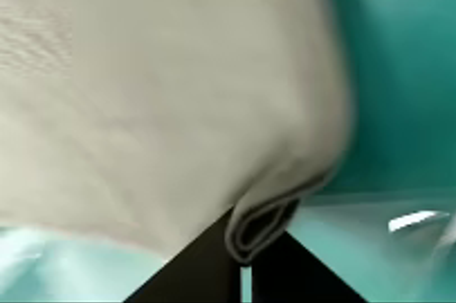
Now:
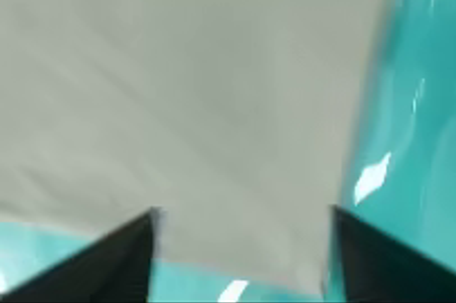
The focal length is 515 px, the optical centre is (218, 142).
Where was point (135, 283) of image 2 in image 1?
on the gripper
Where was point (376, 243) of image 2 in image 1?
on the gripper
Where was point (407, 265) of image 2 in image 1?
on the gripper
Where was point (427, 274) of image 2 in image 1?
on the gripper
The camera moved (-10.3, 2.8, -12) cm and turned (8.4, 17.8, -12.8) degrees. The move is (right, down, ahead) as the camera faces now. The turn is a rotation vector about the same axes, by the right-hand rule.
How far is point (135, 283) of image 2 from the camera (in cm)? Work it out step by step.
In image 1: it moves with the camera, so can't triangulate
Depth by eye ≈ 14.0 cm
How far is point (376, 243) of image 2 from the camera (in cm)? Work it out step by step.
In image 1: it moves with the camera, so can't triangulate
Depth by eye ≈ 13.3 cm
